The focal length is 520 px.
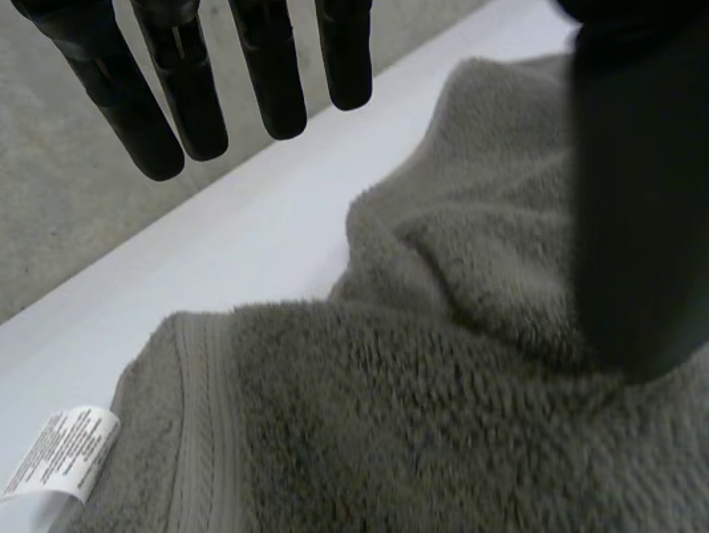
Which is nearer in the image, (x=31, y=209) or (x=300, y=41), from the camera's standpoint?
(x=31, y=209)

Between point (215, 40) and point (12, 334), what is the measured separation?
391 millimetres

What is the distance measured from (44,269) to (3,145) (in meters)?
0.134

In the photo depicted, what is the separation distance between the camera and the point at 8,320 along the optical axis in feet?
1.788

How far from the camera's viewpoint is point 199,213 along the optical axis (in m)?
0.557

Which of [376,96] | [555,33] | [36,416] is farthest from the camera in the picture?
[376,96]

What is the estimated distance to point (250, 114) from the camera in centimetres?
65.5

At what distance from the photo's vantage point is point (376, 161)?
443 millimetres

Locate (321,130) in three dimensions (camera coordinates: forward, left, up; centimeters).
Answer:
(60.5, 3.8, 15.8)

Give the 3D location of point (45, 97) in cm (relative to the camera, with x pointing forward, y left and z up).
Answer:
(53.1, 32.1, 17.5)

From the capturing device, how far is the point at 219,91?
2.061 ft

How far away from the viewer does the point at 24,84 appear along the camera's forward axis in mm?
518

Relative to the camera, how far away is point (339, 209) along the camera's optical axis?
1.300ft

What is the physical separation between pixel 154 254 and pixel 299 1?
36.9 cm

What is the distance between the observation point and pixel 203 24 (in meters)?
0.602

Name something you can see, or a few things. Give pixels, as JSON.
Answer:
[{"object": "white label", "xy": [61, 452]}]

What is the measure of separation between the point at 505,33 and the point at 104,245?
520 mm

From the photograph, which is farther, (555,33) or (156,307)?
(555,33)
